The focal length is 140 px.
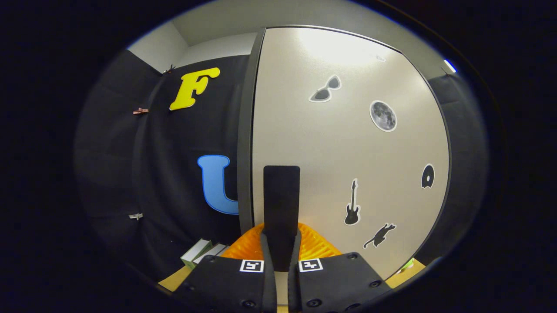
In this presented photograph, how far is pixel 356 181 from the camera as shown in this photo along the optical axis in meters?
0.134

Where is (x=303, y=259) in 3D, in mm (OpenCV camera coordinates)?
(16, 73, 68)

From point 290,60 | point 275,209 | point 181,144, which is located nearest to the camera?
point 275,209

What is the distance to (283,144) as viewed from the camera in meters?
0.143

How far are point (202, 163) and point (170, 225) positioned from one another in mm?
458

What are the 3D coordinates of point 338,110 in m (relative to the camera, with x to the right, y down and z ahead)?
(0.066, -0.062, 0.137)

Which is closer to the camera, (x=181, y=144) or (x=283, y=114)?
(x=283, y=114)

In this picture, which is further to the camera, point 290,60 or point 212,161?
point 212,161

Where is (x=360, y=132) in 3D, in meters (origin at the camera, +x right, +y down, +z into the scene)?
(0.091, -0.034, 0.134)

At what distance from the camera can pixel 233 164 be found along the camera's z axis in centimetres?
53.4

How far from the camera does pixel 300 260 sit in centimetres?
6.4

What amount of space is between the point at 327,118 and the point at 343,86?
0.058m

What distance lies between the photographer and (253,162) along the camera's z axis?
5.74 inches

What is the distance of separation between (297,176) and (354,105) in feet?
0.384

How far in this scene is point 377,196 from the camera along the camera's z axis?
0.427 ft

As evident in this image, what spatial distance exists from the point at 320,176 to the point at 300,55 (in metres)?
0.189

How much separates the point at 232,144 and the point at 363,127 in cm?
49.9

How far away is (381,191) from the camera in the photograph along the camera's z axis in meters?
0.130

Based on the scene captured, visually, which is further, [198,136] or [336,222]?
[198,136]

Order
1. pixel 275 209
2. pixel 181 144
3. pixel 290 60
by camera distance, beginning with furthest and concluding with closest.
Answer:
pixel 181 144 > pixel 290 60 > pixel 275 209

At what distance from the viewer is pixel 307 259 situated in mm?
63

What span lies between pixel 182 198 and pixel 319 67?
66.6 cm

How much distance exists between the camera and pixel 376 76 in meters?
0.131
